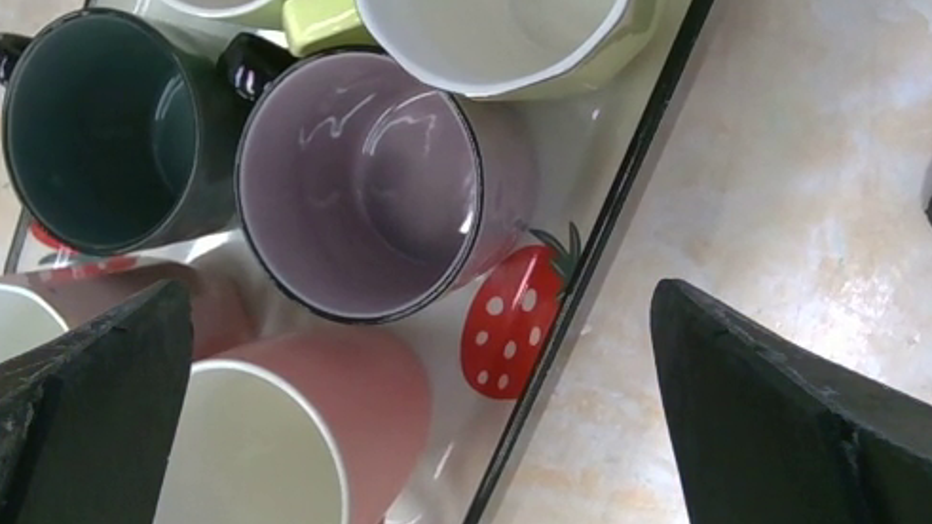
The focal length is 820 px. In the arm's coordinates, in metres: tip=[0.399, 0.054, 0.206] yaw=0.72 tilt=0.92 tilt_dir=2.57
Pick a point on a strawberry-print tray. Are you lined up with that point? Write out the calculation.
Strawberry-print tray: pixel (494, 335)
Going straight down, the gripper lands at: (584, 237)
Error right in the image: about -0.038 m
Error up in the image: about -0.041 m
Image right, in the arm's axes = (cos(yaw), sin(yaw)) = (cos(0.72), sin(0.72)) = (0.752, 0.659)
Image up, in the arm's axes = (-sin(yaw), cos(yaw)) = (-0.659, 0.752)
Move = error right * image right + error up * image up = -0.038 * (0.752, 0.659) + (-0.041) * (-0.659, 0.752) = (-0.002, -0.056) m
Target = tip + move = (0.399, 0.054) + (-0.002, -0.056) = (0.397, -0.002) m
Length of the move = sqrt((-0.002)^2 + (-0.056)^2) = 0.056 m
Lined up (within 0.02 m)? 0.056 >= 0.02, so no
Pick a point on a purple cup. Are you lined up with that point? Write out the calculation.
Purple cup: pixel (384, 168)
Going straight down, the gripper lands at: (584, 237)
Error right in the image: about -0.082 m
Error up in the image: about 0.027 m
Image right, in the arm's axes = (cos(yaw), sin(yaw)) = (cos(0.72), sin(0.72)) = (0.752, 0.659)
Image up, in the arm's axes = (-sin(yaw), cos(yaw)) = (-0.659, 0.752)
Move = error right * image right + error up * image up = -0.082 * (0.752, 0.659) + 0.027 * (-0.659, 0.752) = (-0.079, -0.034) m
Target = tip + move = (0.399, 0.054) + (-0.079, -0.034) = (0.320, 0.020) m
Length of the move = sqrt((-0.079)^2 + (-0.034)^2) = 0.086 m
Lined up (within 0.02 m)? 0.086 >= 0.02, so no
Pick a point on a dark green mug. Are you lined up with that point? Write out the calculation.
Dark green mug: pixel (126, 111)
Going straight down, the gripper lands at: (584, 237)
Error right in the image: about -0.192 m
Error up in the image: about 0.051 m
Image right, in the arm's axes = (cos(yaw), sin(yaw)) = (cos(0.72), sin(0.72)) = (0.752, 0.659)
Image up, in the arm's axes = (-sin(yaw), cos(yaw)) = (-0.659, 0.752)
Move = error right * image right + error up * image up = -0.192 * (0.752, 0.659) + 0.051 * (-0.659, 0.752) = (-0.178, -0.088) m
Target = tip + move = (0.399, 0.054) + (-0.178, -0.088) = (0.221, -0.034) m
Length of the move = sqrt((-0.178)^2 + (-0.088)^2) = 0.199 m
Lined up (within 0.02 m)? 0.199 >= 0.02, so no
